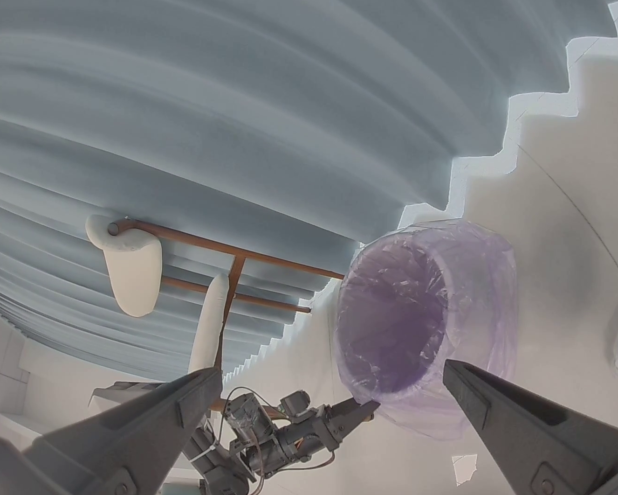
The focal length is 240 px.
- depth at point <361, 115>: 405 millimetres.
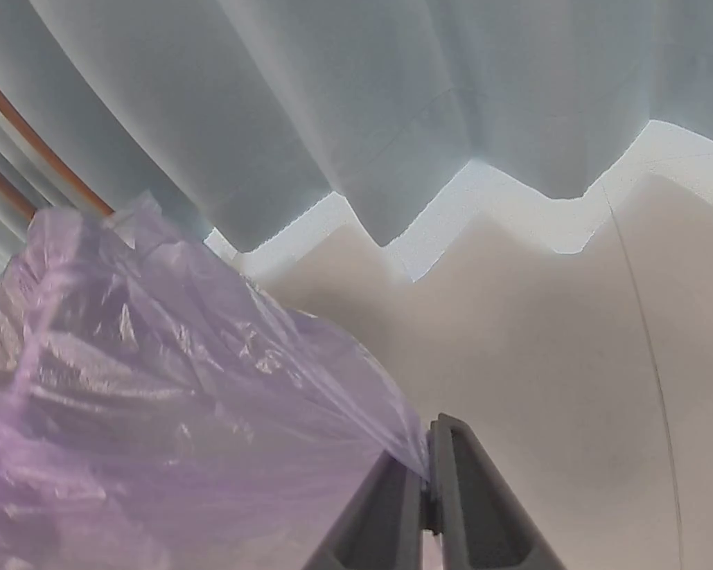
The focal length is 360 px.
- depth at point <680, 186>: 251 millimetres.
